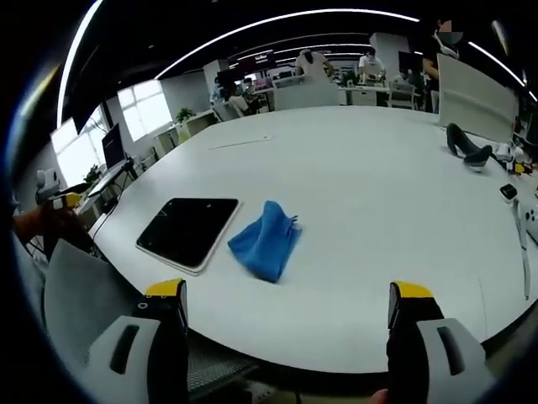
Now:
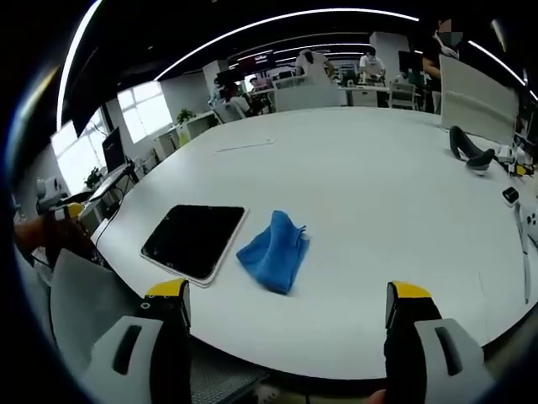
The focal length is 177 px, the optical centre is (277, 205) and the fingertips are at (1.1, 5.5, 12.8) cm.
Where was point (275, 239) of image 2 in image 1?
[266, 227]
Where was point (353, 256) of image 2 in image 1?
[345, 247]
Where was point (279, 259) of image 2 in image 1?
[269, 247]
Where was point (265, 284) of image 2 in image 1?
[254, 272]
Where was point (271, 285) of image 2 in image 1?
[260, 273]
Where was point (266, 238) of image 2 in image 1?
[258, 227]
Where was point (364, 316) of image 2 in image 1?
[357, 308]
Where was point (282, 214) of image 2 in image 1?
[274, 204]
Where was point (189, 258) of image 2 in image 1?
[182, 248]
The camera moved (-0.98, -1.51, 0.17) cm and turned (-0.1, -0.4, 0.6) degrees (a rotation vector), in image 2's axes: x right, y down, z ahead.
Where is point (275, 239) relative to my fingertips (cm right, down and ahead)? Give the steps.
Same point in image 1: (266, 227)
Lens distortion: small
Without the rotation = (266, 227) rotated by (0.1, 0.4, -0.6) degrees = (267, 227)
Shift in y = 227 - 239 = -12 px
Pixels from centre = 227 - 205 = 22 px
Depth = (focal length × move down - pixels from centre × move ahead) / shift = (177 × (-1.51) - 22 × 0.17) / (-12) = (-267.27 - 3.74) / (-12) = -271.01 / (-12) = 22.6 cm
Right of the camera = (x - centre x) × depth / focal length = (275 - 277) × 22.6 / 177 = -0.3 cm
Down from the camera = (y - centre y) × depth / focal length = (239 - 205) × 22.6 / 177 = 4.3 cm
Offset = (right, down, depth) - fingertips = (-0.3, 4.3, 22.6) - (1.1, 5.5, 12.8) = (-1.4, -1.2, 9.8) cm
Would closing now pinch that exact spot? no
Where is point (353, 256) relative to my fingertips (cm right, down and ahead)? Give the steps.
Same point in image 1: (345, 247)
Lens distortion: too large to triangulate
Estimated depth ≈ 21.0 cm
Right of the camera ≈ 9.9 cm
Down from the camera ≈ 6.7 cm
Offset = (right, down, depth) - fingertips = (9.9, 6.7, 21.0) - (1.1, 5.5, 12.8) = (8.8, 1.2, 8.2) cm
Would closing now pinch that exact spot? no
